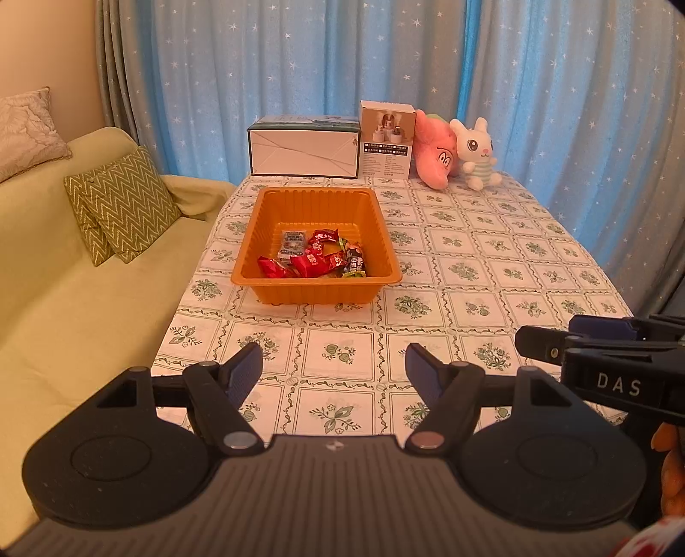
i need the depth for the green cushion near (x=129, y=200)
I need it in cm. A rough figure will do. about 103 centimeters
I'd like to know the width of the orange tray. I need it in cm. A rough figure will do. about 21 centimeters
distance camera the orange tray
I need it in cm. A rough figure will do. about 60 centimeters
